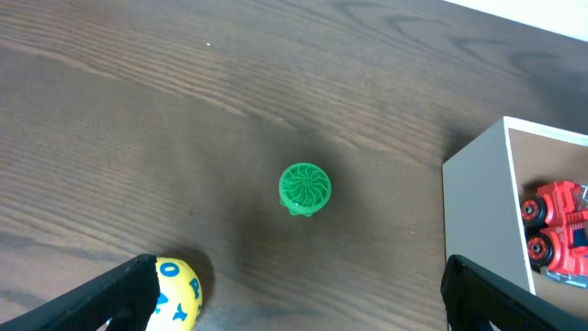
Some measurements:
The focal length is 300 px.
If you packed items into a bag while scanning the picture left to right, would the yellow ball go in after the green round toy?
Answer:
No
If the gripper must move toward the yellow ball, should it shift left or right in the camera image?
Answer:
Left
